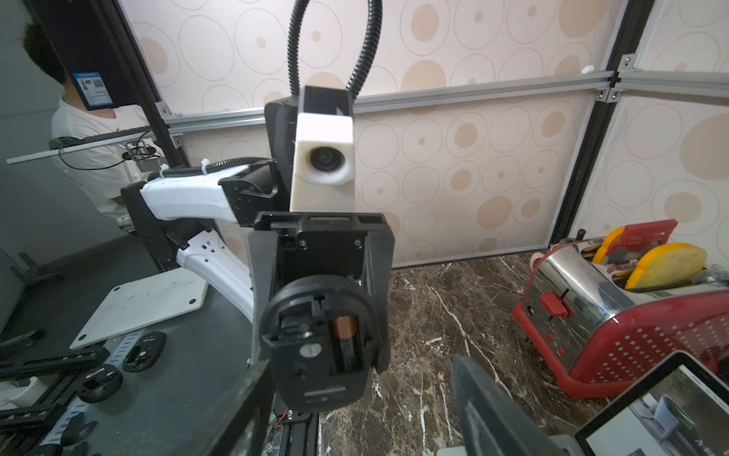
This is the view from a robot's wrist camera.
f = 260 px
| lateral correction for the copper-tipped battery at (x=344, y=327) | Left 10 millimetres |
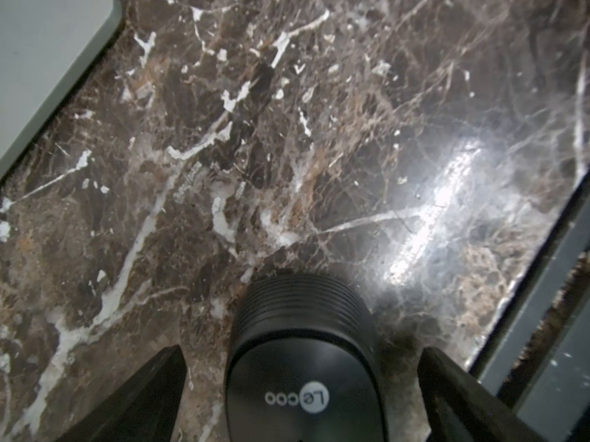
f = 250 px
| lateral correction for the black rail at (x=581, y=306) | Right 109 millimetres |
